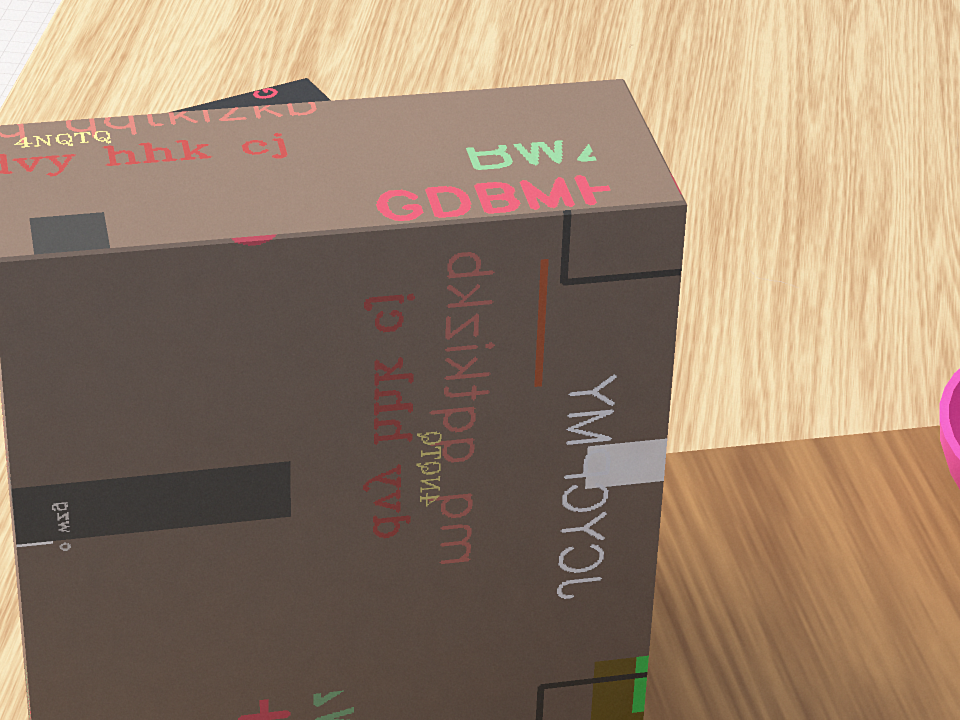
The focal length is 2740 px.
| depth to point column 519, row 576 | 695 mm. |
| range to point column 736, row 5 | 1164 mm. |
| camera depth of point column 829, row 456 | 901 mm. |
| point column 485, row 403 camera depth | 661 mm. |
| point column 112, row 627 depth value | 677 mm. |
| range point column 112, row 627 to point column 829, row 456 | 306 mm. |
